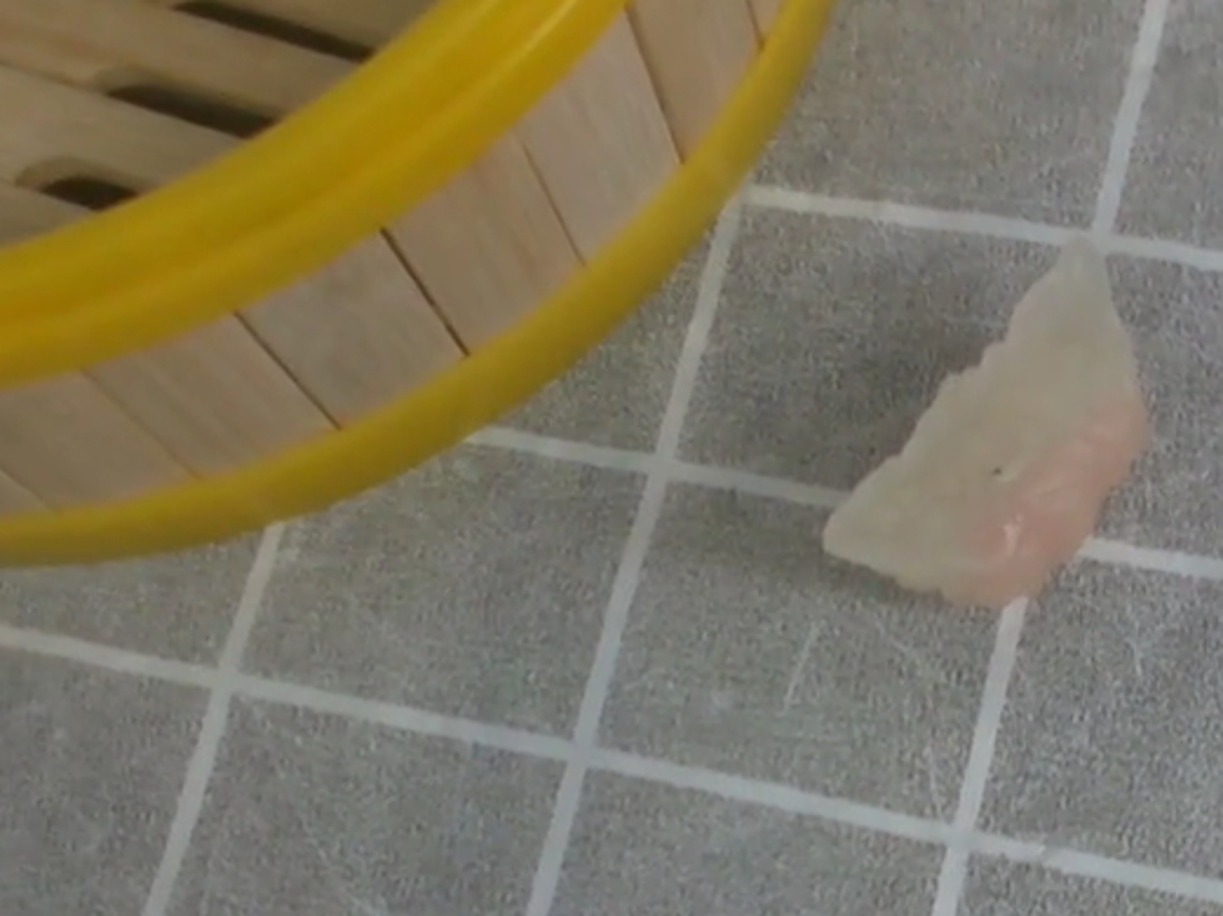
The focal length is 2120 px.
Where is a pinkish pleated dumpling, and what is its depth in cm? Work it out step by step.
Location: (968, 517)
Edges: (910, 586), (1126, 330)
Size in the image = sqrt((1126 - 910)**2 + (586 - 330)**2) = 335 px
Physical size ~ 4.2 cm
Distance = focal length * physical size / size in the image = 2120 * 4.2 / 335 = 26.6 cm
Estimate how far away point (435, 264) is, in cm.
24.6
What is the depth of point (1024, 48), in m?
0.285
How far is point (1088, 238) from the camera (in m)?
0.277
